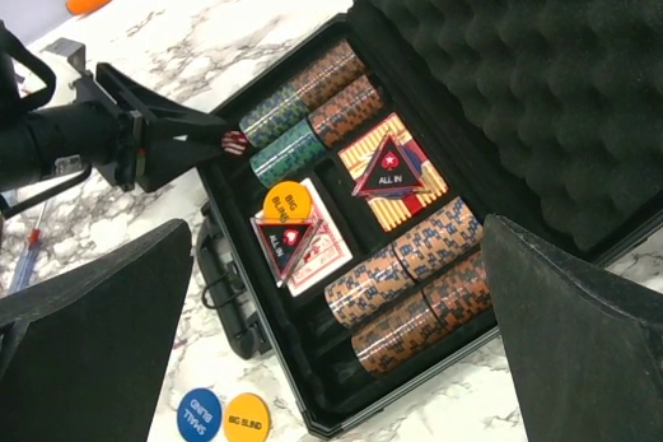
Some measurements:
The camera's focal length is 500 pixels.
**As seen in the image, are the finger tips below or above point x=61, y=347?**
Above

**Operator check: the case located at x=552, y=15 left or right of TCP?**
right

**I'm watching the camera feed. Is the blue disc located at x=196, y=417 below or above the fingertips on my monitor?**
Below

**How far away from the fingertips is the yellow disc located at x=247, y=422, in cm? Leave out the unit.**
37.6

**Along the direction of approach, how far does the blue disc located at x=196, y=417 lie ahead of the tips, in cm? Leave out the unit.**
3.9

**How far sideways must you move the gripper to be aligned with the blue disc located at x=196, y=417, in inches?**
5.6 to the left

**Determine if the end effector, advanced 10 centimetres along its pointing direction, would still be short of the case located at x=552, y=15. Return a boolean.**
True

